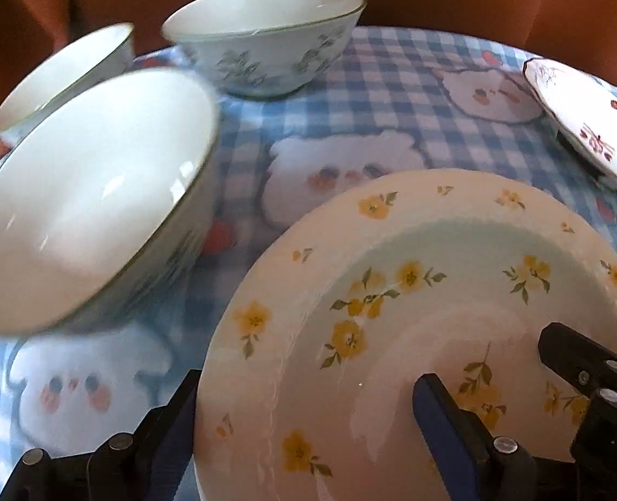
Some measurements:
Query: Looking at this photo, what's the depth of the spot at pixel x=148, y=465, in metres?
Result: 0.060 metres.
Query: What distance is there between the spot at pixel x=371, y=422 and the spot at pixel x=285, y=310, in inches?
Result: 2.1 inches.
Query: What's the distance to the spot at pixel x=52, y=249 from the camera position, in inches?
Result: 5.1 inches.
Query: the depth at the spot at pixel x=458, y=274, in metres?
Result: 0.128 metres.
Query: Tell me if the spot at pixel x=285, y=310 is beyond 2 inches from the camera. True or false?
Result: True.
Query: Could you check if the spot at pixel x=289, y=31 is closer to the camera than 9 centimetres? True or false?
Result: False.
